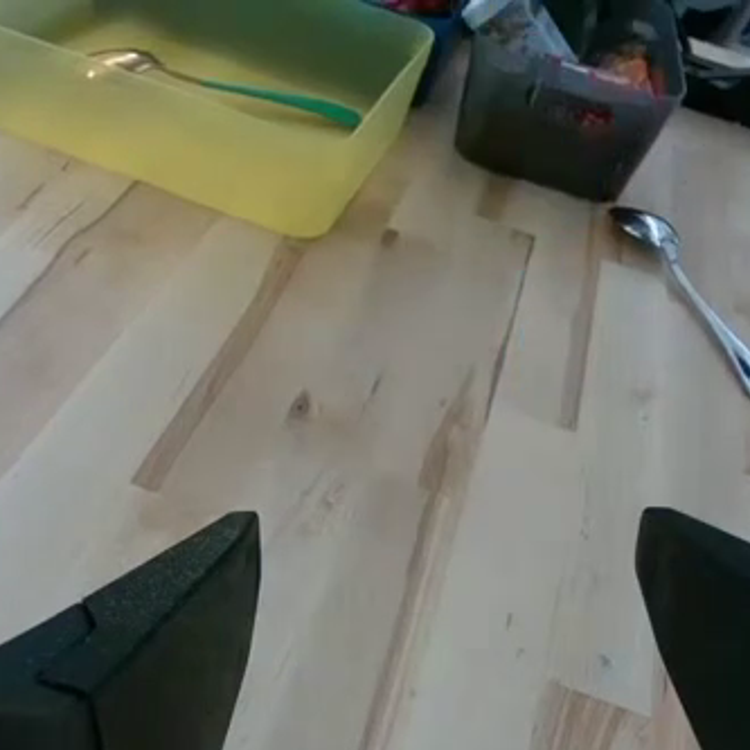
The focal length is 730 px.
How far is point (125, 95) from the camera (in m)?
0.377
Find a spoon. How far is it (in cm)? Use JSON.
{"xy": [647, 228], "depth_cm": 47.3}
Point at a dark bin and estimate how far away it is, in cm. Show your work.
Location: (557, 127)
Opposite edges: (469, 71), (671, 108)
Size in the image = √((671 - 469)² + (108 - 71)²) = 205 px
Real size ≈ 12.9 cm
Depth = focal length × real size / size in the image = 730 × 12.9 / 205 = 45.9 cm
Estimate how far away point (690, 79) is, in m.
0.634
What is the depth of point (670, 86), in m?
0.498
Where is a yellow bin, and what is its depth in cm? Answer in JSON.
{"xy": [248, 156], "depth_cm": 38.0}
